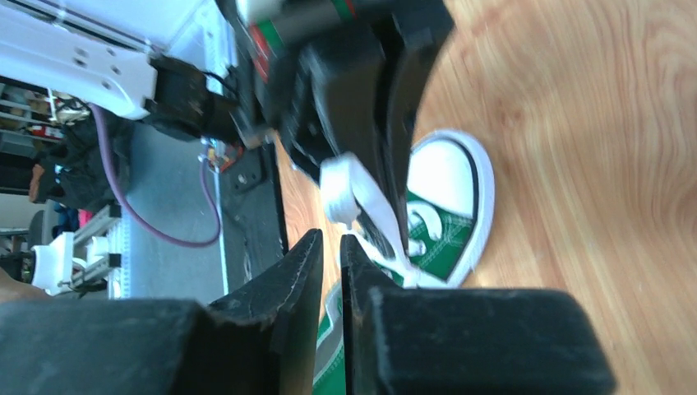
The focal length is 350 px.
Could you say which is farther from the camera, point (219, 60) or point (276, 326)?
point (219, 60)

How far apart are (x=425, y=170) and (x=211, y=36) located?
0.52 metres

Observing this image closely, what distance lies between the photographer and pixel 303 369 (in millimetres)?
94

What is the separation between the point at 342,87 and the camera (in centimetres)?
10.5

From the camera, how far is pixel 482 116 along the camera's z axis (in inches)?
11.61

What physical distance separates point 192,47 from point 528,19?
0.59 m

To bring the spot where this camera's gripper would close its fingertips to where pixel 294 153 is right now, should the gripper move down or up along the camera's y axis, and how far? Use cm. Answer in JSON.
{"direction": "up", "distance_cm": 3.9}

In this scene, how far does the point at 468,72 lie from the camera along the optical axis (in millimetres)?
308

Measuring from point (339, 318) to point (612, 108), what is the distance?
0.25m

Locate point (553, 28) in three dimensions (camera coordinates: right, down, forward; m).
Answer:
(0.160, -0.128, 0.268)

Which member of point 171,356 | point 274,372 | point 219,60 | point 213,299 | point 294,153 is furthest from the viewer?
point 219,60

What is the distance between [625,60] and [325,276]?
315 mm

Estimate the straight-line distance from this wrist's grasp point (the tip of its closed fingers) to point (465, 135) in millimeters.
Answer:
171

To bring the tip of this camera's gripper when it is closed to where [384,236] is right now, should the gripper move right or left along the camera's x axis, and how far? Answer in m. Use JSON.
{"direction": "right", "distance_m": 0.025}

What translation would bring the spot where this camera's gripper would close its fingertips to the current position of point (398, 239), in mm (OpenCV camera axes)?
(32, 4, 25)

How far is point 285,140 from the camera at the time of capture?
171 mm

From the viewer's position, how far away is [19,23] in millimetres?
297

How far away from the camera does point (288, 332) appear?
73 mm

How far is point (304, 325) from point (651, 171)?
0.805 ft

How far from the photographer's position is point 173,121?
1.335 feet

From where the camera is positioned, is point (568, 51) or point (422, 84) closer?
point (422, 84)

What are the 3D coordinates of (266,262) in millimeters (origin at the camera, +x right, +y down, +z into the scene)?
(-100, 85, 449)

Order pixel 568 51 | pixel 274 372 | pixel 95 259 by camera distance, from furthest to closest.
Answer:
pixel 95 259 > pixel 568 51 > pixel 274 372

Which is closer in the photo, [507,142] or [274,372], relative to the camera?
[274,372]

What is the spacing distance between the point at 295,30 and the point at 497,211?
0.23 metres

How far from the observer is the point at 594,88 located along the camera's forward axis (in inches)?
9.69

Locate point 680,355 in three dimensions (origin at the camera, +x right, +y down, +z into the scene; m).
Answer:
(0.195, 0.093, 0.204)
